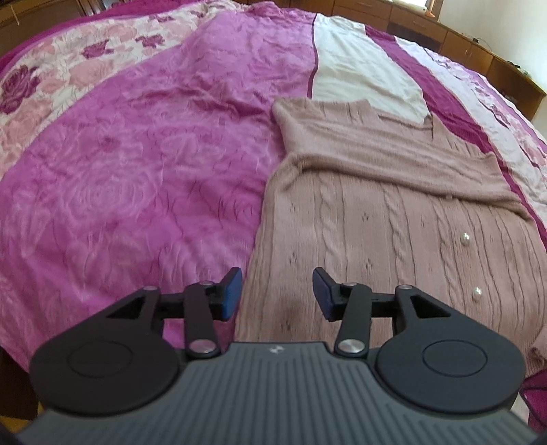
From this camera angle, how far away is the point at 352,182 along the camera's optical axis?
0.264m

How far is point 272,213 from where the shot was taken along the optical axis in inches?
8.56

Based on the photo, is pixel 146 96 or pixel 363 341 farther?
pixel 146 96

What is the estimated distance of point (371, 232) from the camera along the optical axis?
22.7 cm

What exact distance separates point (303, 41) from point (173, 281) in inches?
30.31

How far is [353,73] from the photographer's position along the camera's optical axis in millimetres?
499

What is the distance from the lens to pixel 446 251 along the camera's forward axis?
22.7cm

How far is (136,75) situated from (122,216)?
1.223 ft

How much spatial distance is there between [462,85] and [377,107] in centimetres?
69.3

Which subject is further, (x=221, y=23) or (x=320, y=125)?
(x=221, y=23)

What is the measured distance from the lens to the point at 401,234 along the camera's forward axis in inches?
8.98

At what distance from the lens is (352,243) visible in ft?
0.716

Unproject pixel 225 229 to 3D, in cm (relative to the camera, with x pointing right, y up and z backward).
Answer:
(-4.4, -1.6, -21.3)

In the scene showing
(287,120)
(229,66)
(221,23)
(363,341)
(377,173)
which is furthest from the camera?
(221,23)

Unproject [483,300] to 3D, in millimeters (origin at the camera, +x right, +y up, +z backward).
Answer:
(223, -97, -194)

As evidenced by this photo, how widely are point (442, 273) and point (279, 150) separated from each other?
0.232 metres

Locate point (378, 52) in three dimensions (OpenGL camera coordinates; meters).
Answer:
(0.363, 0.567, -0.733)

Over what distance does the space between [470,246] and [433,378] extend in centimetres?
26.9

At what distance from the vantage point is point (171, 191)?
23.5 centimetres

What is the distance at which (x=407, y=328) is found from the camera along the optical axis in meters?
0.062

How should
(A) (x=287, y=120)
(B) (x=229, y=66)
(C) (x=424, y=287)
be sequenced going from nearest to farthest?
(C) (x=424, y=287) < (A) (x=287, y=120) < (B) (x=229, y=66)

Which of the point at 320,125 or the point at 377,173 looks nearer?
the point at 377,173

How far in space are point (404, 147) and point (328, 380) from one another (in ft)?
1.147
